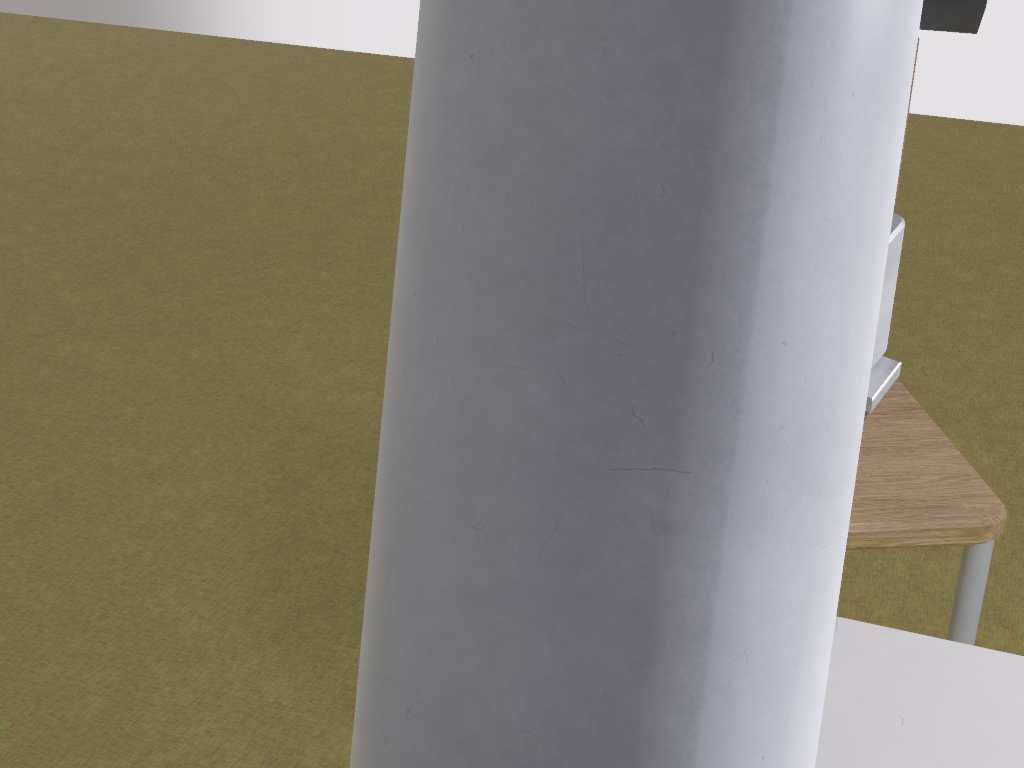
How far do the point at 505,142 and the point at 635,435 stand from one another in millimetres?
49

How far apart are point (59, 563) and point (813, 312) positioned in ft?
6.849

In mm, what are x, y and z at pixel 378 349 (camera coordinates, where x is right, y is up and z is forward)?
(-264, 68, 2906)

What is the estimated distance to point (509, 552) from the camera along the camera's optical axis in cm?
22.9

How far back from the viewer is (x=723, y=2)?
213 mm

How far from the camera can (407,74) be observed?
16.387ft

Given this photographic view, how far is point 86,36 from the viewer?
5.388 meters

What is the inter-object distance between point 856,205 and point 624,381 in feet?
0.153

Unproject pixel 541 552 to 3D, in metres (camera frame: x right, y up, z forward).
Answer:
(0.005, -0.026, 0.227)

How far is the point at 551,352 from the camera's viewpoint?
0.732 feet

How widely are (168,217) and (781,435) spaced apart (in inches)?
137.71

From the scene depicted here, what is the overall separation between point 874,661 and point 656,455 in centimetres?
56.9

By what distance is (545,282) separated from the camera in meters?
0.222

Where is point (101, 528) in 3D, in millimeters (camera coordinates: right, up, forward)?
(-631, -222, 2263)

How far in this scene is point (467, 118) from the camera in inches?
9.02

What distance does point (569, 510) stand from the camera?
225 mm

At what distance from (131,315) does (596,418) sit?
2.919m

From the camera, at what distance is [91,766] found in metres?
1.766
